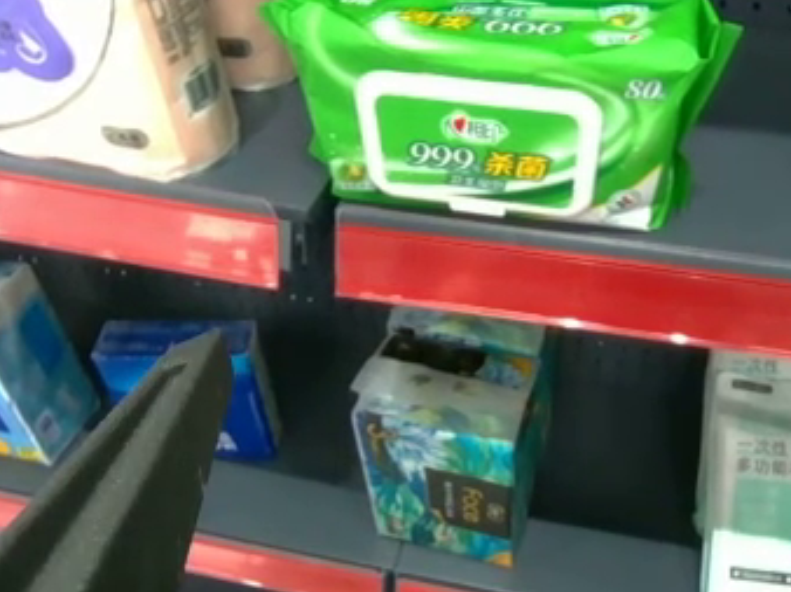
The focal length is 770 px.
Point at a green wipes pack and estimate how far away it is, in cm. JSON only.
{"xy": [509, 101], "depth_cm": 34.9}
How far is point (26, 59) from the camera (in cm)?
38.8
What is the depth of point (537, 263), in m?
0.404
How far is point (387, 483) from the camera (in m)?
0.647
